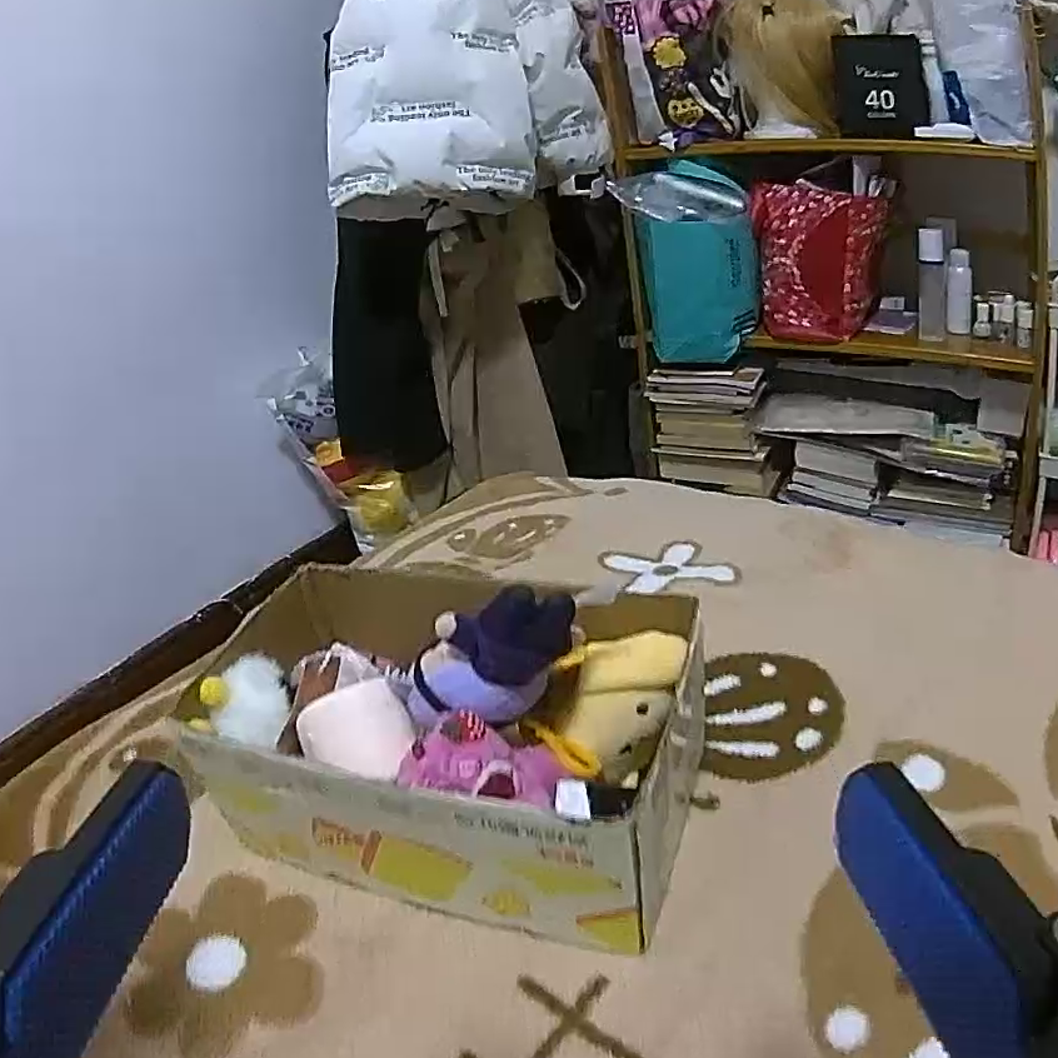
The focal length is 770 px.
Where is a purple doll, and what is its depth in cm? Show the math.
Location: (492, 662)
Edges: (415, 662), (565, 652)
Size in the image = √((565 - 415)² + (662 - 652)²) = 150 px
Physical size ≈ 6.9 cm
Depth = focal length × physical size / size in the image = 770 × 6.9 / 150 = 35.4 cm
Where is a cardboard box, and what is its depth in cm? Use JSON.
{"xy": [548, 876], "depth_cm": 30.5}
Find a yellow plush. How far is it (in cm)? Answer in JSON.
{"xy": [610, 723], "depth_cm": 36.9}
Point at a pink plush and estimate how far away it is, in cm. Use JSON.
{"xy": [464, 757], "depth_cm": 31.8}
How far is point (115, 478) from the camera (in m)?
1.20
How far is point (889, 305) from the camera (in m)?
1.17
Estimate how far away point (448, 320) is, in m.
1.27
